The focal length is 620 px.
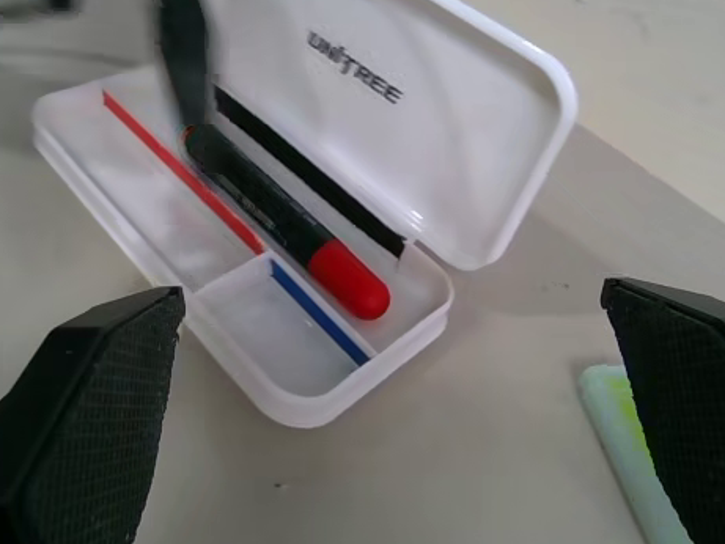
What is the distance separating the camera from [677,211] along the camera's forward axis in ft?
1.110

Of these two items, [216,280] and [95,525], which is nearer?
[95,525]

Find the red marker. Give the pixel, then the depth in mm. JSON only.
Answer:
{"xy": [285, 220], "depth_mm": 266}

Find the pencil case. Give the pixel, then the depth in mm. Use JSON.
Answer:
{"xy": [474, 140], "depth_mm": 237}

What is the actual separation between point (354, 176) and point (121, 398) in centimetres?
22.0

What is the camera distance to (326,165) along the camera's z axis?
292 millimetres

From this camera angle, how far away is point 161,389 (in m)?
0.092

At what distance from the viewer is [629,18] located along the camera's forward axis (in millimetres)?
494

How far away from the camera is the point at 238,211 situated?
0.921ft

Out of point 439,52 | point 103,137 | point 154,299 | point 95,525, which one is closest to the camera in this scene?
point 95,525

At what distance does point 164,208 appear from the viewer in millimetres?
278

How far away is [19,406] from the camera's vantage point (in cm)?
6.3

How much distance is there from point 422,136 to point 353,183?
4.6 cm

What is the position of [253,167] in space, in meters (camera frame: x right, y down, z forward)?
(-0.049, -0.048, 0.280)

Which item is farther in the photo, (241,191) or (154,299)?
(241,191)

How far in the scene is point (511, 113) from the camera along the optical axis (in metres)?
0.223

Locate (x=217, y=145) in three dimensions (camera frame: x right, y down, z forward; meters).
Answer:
(-0.067, -0.058, 0.282)

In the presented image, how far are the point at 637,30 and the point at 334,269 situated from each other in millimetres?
374

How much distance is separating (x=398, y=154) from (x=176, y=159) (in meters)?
0.108
